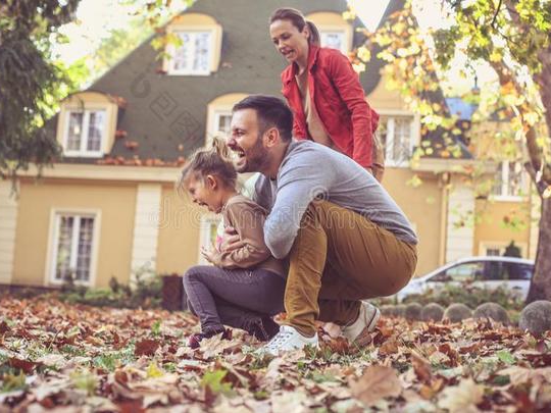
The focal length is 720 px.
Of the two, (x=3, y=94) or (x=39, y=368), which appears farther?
(x=3, y=94)

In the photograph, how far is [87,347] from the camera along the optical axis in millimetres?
4439

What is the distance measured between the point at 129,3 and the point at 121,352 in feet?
27.9

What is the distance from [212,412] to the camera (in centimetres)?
239

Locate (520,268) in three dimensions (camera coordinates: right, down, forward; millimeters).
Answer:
(5822, 1477, 17123)

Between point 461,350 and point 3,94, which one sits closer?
point 461,350

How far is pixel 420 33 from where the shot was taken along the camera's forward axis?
1064 centimetres

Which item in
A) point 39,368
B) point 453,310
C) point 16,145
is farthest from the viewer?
point 16,145

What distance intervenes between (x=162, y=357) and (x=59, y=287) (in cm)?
1670

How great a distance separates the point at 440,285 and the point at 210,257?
12.2 m

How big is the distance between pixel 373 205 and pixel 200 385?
180 cm

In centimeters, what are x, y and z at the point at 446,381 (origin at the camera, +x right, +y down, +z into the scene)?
(65, 67, 275)

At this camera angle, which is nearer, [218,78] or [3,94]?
[3,94]

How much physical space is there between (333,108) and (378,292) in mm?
1479

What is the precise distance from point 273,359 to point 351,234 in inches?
34.9

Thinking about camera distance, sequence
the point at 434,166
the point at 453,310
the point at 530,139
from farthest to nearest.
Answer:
the point at 434,166
the point at 530,139
the point at 453,310

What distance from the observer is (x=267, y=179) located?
4.36 meters

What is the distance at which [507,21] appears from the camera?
29.5 ft

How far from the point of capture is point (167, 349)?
4266 mm

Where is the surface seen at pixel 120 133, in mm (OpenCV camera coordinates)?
(-4343, -2065, 20134)

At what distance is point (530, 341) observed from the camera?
4328 mm

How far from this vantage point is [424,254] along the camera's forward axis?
61.4 feet

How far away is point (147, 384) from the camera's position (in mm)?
2689
